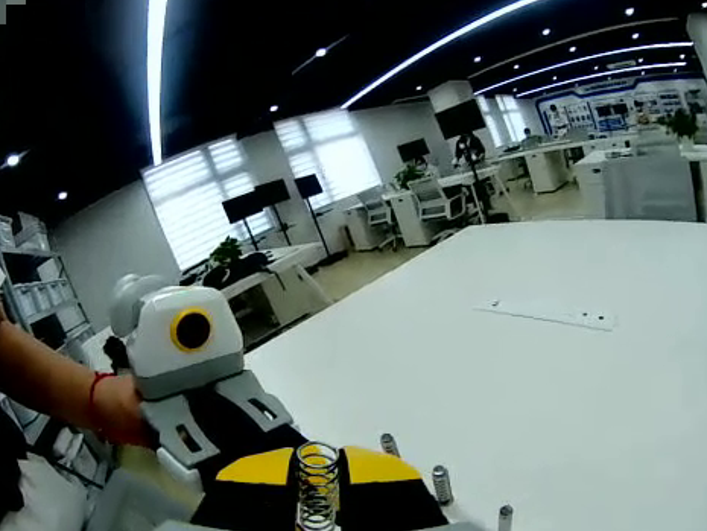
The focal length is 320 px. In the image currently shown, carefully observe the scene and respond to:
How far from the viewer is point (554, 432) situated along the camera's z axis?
0.908ft

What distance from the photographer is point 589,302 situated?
0.478m

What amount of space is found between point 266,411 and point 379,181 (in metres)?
5.926

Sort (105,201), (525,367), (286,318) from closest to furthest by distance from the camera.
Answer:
(525,367) < (286,318) < (105,201)

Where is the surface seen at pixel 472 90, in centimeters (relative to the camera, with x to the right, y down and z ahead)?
(246.3, -357.4, 550.7)

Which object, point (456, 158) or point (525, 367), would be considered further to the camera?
point (456, 158)

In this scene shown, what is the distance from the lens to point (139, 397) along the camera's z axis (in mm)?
175

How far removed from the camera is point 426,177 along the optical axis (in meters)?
3.849

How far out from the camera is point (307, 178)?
496.2cm

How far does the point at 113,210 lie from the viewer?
143.80 inches

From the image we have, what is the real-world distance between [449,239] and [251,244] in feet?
12.623

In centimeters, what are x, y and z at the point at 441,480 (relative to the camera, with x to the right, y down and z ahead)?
(8.7, 19.2, 23.9)

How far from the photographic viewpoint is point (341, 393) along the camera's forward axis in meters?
0.515

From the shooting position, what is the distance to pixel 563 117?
5.897 metres

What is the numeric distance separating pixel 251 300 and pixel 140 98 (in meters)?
2.681

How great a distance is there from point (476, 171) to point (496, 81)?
12.611 feet

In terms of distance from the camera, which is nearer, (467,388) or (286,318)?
(467,388)

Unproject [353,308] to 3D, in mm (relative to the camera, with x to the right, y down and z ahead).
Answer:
(1, 119, 891)

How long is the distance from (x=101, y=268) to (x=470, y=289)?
4.740 metres

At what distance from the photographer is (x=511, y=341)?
1.574 feet

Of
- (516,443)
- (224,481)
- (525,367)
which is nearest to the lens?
(224,481)

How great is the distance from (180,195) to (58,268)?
2173mm
